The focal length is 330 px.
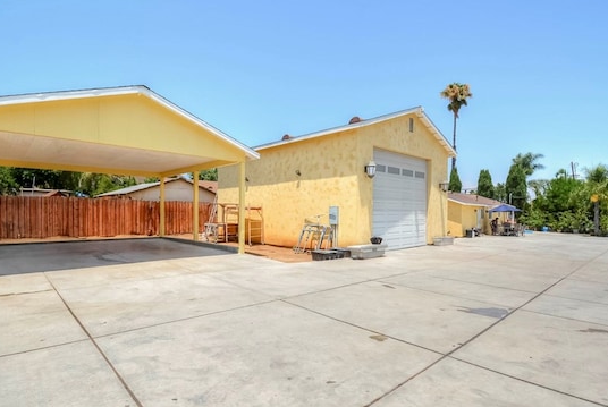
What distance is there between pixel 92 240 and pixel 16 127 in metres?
8.14

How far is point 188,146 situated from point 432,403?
27.5 ft

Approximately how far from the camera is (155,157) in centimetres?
1047

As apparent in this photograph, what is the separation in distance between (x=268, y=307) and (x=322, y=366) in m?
1.84

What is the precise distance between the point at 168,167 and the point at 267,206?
167 inches

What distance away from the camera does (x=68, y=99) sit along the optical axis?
669cm

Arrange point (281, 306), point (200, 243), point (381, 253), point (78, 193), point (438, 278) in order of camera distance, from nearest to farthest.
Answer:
1. point (281, 306)
2. point (438, 278)
3. point (381, 253)
4. point (200, 243)
5. point (78, 193)

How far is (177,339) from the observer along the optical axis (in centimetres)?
329

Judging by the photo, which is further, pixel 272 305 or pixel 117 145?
pixel 117 145

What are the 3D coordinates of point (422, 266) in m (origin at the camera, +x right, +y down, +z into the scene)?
(2.98, 1.62, 8.62)

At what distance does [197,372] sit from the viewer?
8.57ft

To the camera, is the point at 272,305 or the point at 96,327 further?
the point at 272,305

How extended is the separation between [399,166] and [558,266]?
5890mm

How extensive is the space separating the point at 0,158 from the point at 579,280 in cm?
1671

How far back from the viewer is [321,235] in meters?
11.1

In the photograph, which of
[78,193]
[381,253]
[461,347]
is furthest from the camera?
[78,193]

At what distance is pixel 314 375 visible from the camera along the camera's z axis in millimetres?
2657

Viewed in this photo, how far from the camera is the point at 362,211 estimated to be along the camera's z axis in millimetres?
11018

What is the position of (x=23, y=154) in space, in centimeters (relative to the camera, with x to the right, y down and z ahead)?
(-888, -154, 994)

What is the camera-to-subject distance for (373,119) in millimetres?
11259

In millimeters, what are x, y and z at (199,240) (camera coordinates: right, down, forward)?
(-4249, 1512, 13065)

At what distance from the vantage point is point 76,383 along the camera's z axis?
92.5 inches

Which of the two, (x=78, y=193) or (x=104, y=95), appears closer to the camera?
(x=104, y=95)
